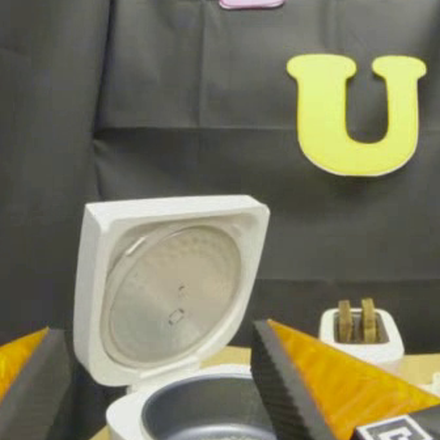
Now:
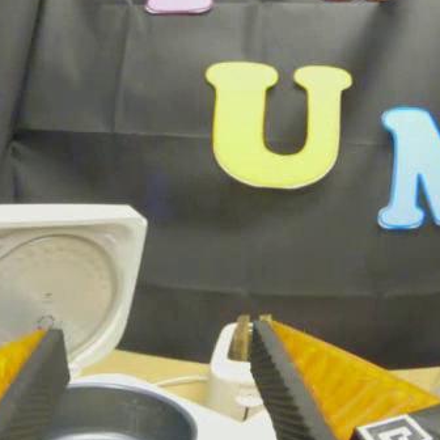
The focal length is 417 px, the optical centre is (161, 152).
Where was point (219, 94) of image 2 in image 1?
[301, 86]
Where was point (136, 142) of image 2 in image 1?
[220, 136]
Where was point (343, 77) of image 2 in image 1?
[419, 66]
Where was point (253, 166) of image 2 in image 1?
[338, 156]
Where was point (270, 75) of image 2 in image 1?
[349, 66]
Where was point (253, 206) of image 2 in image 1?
[338, 195]
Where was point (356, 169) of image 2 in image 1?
[435, 155]
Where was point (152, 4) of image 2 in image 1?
[226, 0]
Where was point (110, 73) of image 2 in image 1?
[189, 69]
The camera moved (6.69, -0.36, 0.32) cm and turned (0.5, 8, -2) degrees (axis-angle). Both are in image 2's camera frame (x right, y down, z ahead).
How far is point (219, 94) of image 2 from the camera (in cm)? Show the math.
In image 1: (301, 86)
Lens distortion: too large to triangulate
Estimated depth: about 103.3 cm
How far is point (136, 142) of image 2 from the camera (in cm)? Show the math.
In image 1: (220, 136)
Lens distortion: small
Corrected for the turn = (220, 136) rotated by (-0.5, -8, 2) degrees = (162, 141)
Shift in x = 162 - 136 = 26 px
Pixels from centre = 162 - 161 = 1 px
Depth = (focal length * move right - pixels from centre * move ahead) / shift = (417 * 6.69 - 1 * 0.32) / 26 = (2789.73 - 0.32) / 26 = 2789.41 / 26 = 107.3 cm
